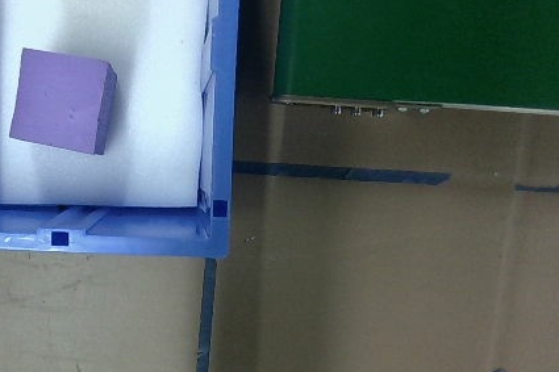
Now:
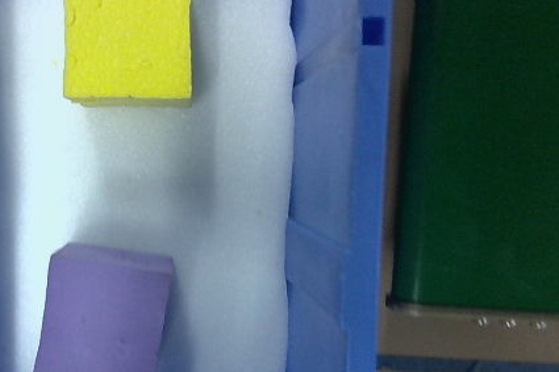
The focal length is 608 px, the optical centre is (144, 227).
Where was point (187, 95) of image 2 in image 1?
out of view
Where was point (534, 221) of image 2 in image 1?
[369, 33]
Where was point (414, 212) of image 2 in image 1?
[285, 28]
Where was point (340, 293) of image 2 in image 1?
[212, 49]
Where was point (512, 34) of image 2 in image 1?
out of view
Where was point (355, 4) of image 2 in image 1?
out of view
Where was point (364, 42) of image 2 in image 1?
out of view
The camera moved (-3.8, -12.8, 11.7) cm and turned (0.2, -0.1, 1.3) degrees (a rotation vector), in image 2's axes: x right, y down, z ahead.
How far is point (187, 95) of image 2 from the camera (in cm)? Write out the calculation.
In image 1: out of view, so can't triangulate
Depth ≈ 27.0 cm
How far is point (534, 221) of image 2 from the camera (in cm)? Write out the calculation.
In image 1: (369, 33)
Lens distortion: small
Corrected for the turn = (369, 33) rotated by (-0.2, 0.1, -1.3) degrees = (366, 30)
Shift in y = 30 - 221 = -191 px
Pixels from centre = 30 - 227 = -197 px
Depth = (focal length · move down - pixels from centre · move ahead) / shift = (608 · (-12.8) - (-197) · 11.7) / (-191) = (-7782.4 - (-2304.9)) / (-191) = -5477.5 / (-191) = 28.7 cm
